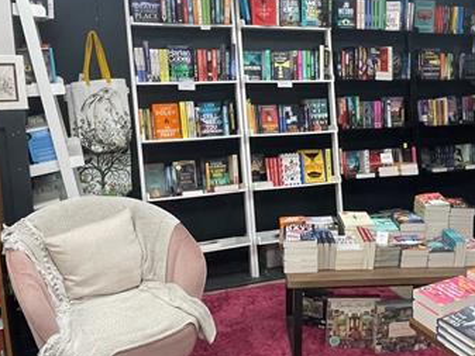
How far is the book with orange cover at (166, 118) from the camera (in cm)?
386.1
